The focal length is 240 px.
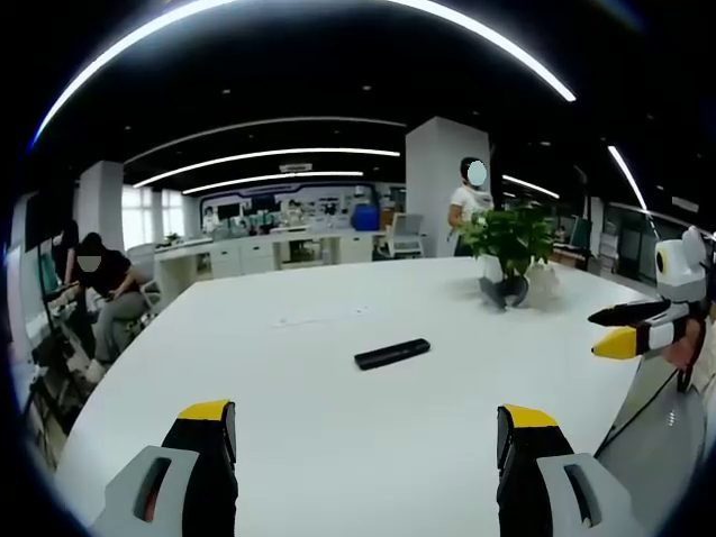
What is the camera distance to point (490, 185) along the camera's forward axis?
2.94 meters

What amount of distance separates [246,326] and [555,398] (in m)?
0.68

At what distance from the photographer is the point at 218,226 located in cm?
414.9

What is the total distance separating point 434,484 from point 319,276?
87.5 cm

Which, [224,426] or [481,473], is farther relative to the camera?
[481,473]

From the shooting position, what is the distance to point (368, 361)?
1.285 feet

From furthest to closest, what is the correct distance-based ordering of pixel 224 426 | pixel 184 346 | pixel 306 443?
pixel 184 346 > pixel 306 443 > pixel 224 426

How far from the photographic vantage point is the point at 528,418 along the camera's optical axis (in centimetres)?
6.6

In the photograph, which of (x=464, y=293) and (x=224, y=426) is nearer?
(x=224, y=426)

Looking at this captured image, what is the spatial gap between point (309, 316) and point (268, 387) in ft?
0.92

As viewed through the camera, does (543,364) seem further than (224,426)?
Yes

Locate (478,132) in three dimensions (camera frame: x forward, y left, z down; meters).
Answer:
(2.618, -1.632, -1.953)

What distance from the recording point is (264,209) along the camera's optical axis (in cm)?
469.7

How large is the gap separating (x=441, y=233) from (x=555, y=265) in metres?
1.68

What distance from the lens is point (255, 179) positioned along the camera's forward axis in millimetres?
4615

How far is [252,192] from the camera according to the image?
184.58 inches

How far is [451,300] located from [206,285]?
1.00 m

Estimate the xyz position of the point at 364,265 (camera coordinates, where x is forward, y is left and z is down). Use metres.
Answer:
(1.158, -0.033, -0.013)

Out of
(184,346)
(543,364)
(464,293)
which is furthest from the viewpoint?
(464,293)

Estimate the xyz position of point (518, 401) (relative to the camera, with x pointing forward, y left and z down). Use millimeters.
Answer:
(256, -242, 196)

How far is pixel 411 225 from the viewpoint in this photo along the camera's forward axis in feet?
9.23

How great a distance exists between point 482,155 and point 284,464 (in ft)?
11.72

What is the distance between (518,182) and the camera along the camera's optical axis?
3422 millimetres
